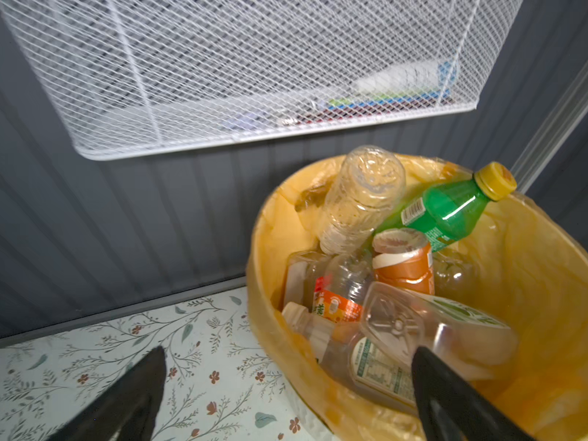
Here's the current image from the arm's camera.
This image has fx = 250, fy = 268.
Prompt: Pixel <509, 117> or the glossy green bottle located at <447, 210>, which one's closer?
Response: the glossy green bottle located at <447, 210>

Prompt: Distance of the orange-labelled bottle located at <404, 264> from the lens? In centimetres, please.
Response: 24 centimetres

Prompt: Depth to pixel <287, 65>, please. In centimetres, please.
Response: 23 centimetres

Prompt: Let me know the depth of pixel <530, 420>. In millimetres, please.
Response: 156 millimetres

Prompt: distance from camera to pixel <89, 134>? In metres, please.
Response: 0.18 metres

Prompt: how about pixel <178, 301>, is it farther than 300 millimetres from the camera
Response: yep

